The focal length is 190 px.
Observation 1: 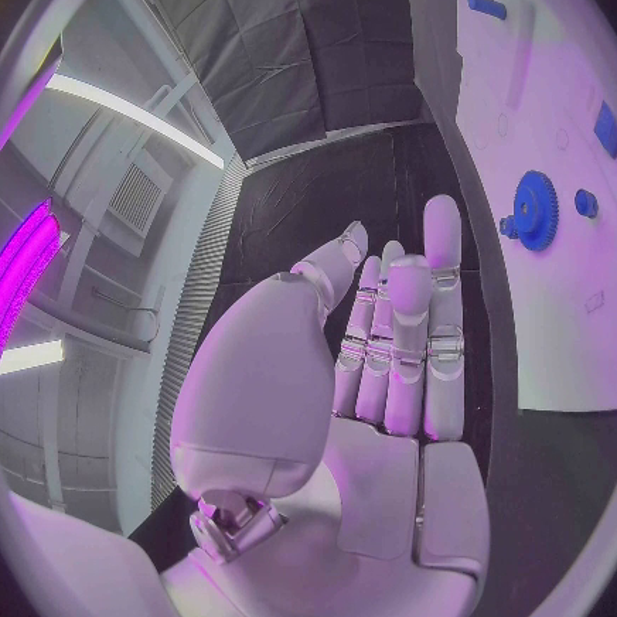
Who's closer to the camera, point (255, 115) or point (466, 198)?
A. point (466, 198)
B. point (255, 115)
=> A.
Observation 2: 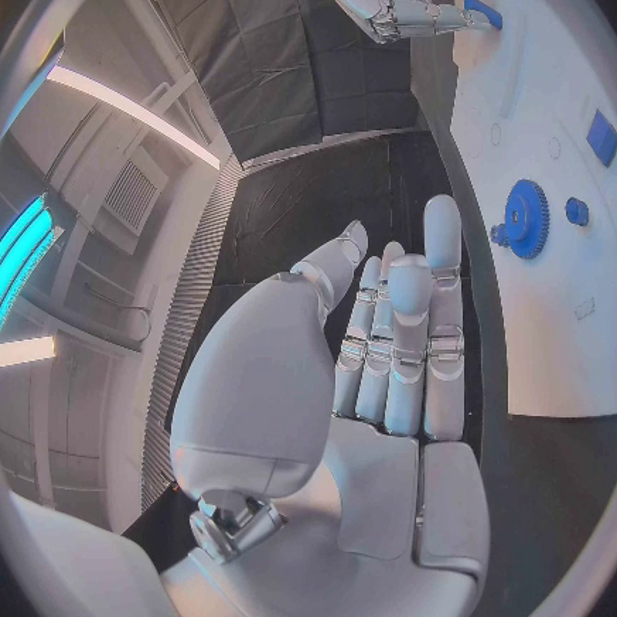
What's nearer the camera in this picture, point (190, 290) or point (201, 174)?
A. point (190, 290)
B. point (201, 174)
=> A.
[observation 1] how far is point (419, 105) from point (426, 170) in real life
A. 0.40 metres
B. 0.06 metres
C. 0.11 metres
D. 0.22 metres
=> A.
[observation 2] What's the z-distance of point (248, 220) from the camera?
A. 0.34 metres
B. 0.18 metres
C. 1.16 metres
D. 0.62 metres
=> C.
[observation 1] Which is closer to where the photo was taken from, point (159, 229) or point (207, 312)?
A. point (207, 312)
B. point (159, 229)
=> A.
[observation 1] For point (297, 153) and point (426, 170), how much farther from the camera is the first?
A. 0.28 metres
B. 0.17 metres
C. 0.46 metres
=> C.
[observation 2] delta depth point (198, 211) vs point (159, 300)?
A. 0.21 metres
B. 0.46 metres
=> A.
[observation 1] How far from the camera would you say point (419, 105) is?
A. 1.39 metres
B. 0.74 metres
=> B.
